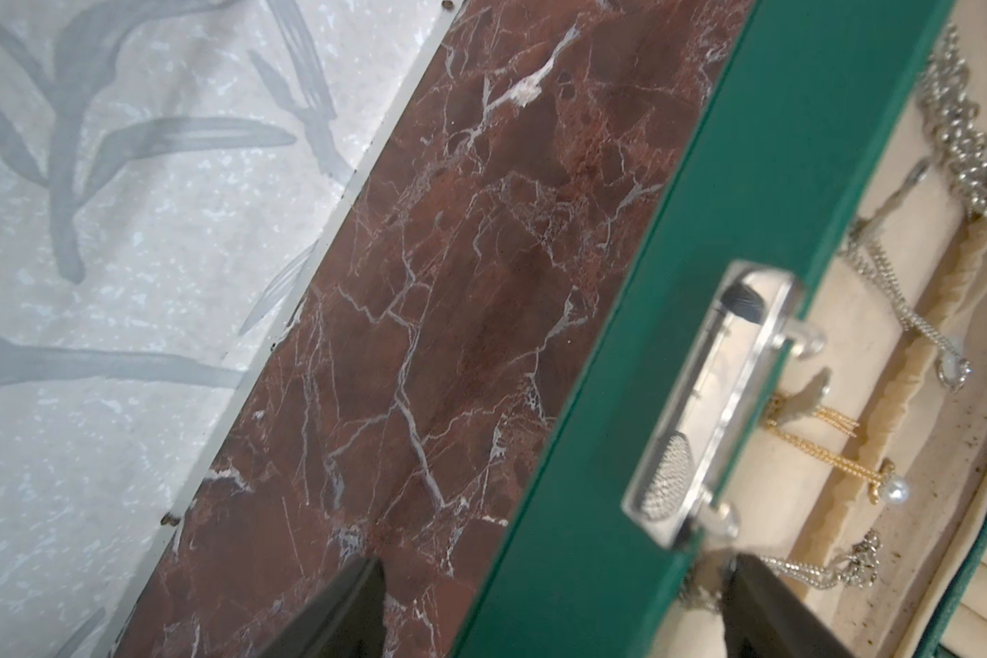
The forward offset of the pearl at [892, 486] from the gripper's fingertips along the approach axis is 6 centimeters.
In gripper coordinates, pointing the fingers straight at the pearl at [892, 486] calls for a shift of 12 centimeters to the right and 3 centimeters down.
